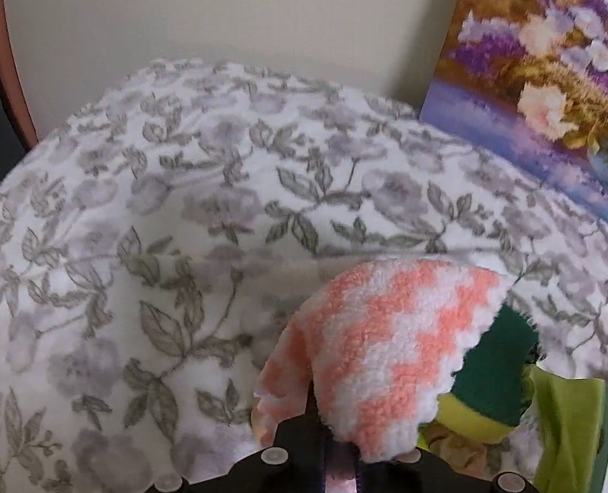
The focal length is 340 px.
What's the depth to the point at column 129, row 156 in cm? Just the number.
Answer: 35.7
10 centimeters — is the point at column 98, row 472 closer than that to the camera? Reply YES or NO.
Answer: NO
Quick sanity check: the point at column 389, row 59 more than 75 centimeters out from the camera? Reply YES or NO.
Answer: NO
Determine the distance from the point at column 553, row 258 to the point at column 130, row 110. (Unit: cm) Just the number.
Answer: 57.7
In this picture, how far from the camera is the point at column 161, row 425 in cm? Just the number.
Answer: 19.2
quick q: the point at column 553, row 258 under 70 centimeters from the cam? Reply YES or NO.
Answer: YES
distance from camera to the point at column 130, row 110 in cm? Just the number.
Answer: 42.4
